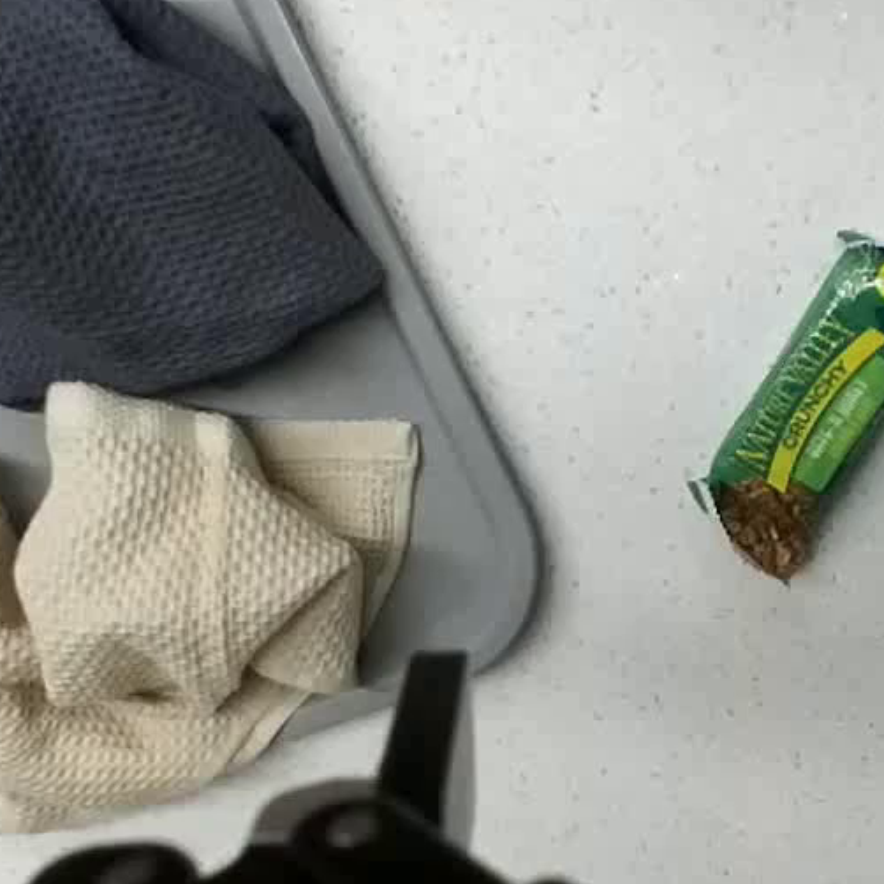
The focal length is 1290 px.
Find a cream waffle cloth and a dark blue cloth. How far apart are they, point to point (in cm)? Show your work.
Cream waffle cloth: at (115, 647), depth ≈ 46.4 cm
Dark blue cloth: at (115, 245), depth ≈ 42.7 cm
Gap in the image plane ≈ 13.7 cm
Depth gap = 46.4 − 42.7 = 3.7 cm
Distance = √(gap in the image plane² + depth gap²) = √(13.7² + 3.7²) = 14.2 cm
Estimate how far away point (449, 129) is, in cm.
45.9
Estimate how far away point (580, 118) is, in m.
0.451
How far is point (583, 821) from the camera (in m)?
0.553
